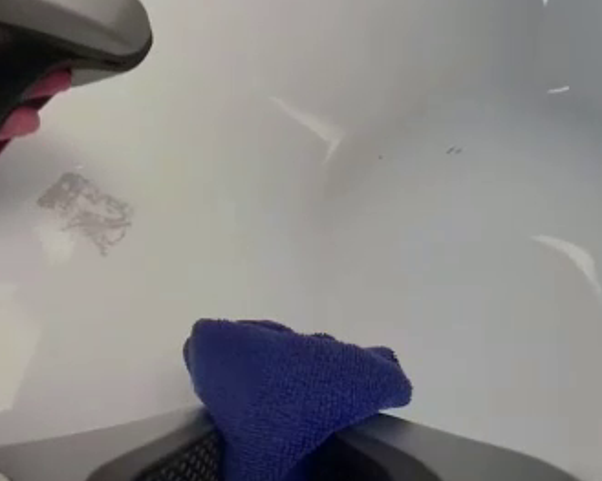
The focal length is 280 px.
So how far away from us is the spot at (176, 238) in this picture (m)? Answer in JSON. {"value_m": 0.194}
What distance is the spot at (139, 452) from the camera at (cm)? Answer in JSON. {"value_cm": 5.2}
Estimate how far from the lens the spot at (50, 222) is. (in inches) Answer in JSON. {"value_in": 4.9}
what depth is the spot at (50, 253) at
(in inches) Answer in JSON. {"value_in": 4.7}
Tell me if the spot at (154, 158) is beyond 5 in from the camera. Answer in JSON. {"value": true}
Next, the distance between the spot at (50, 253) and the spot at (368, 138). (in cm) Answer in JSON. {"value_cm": 43.5}
